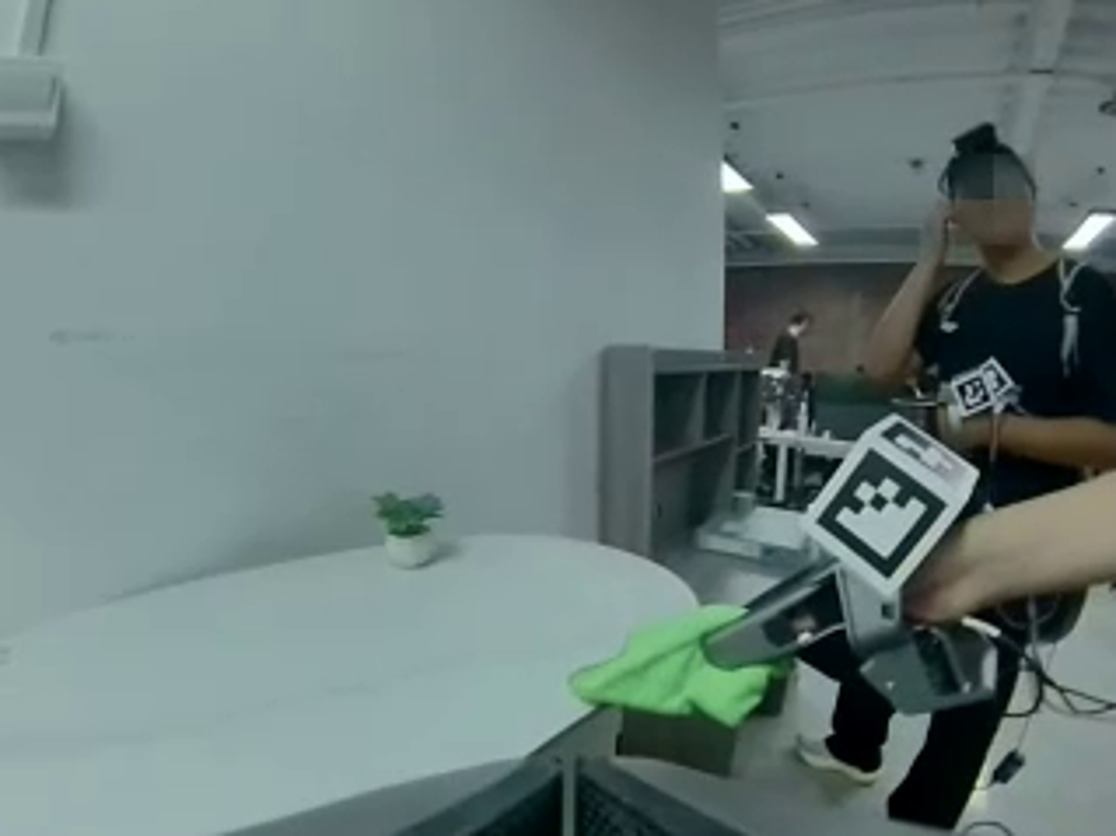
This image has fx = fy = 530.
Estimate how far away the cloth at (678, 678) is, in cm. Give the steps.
Physical span ≈ 8.3 cm
Edges: (672, 719), (691, 608)
Span in the image = √((691 − 672)² + (719 − 608)²) = 113 px
Depth = focal length × physical span / span in the image = 530 × 8.3 / 113 = 38.9 cm
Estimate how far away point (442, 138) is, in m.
0.806
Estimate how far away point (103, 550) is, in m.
0.517
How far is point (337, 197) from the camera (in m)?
0.686
